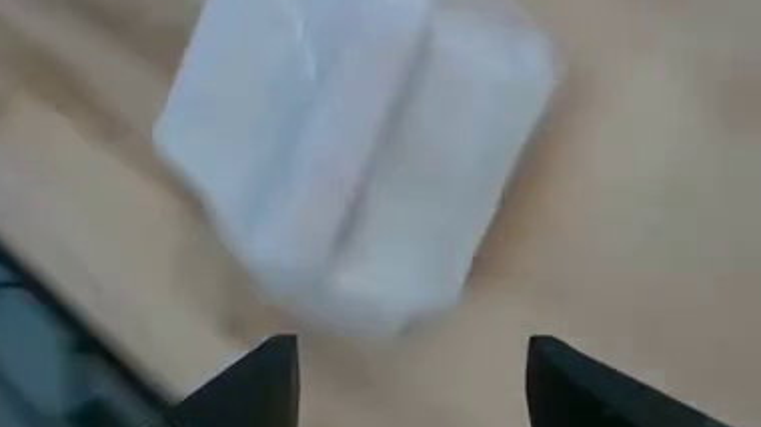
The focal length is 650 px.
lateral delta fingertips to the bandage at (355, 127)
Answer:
1.0 centimetres to the left
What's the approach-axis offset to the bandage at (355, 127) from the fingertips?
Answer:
about 7.2 centimetres
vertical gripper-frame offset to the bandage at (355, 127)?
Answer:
2.7 centimetres up
